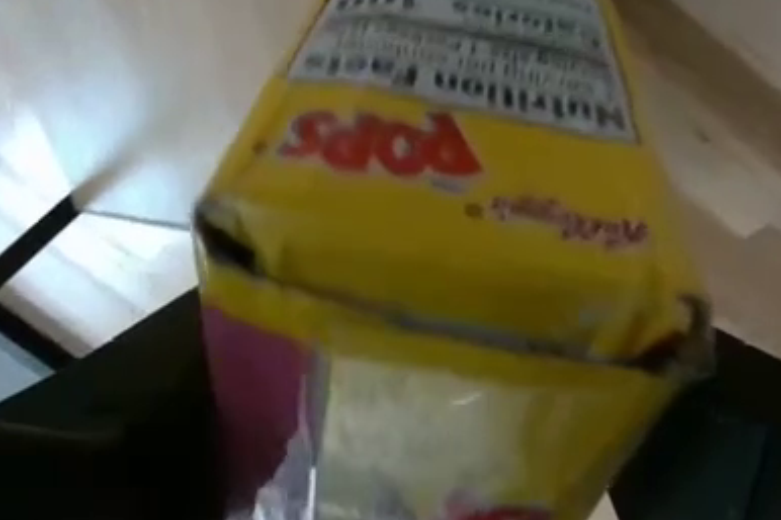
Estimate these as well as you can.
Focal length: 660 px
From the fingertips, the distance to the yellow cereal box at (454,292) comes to 0.054 meters.
